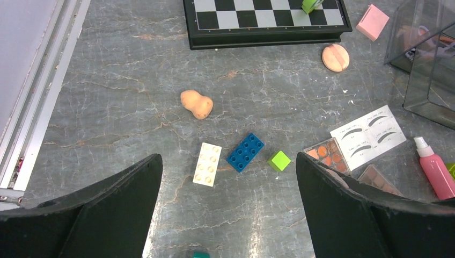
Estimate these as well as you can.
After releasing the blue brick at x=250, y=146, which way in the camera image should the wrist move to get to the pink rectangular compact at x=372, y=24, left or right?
right
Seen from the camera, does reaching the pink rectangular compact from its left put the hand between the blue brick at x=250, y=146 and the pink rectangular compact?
yes
